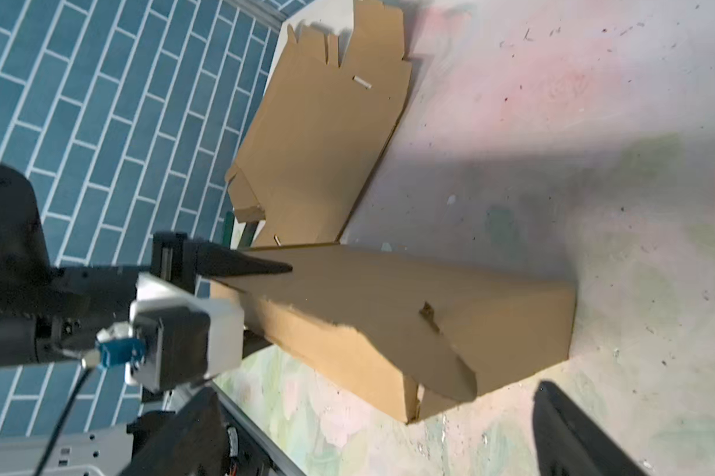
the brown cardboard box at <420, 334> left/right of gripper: Right.
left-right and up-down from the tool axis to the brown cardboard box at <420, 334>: 2.4 cm right / 4.8 cm down.
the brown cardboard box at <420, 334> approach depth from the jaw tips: 6.5 cm.
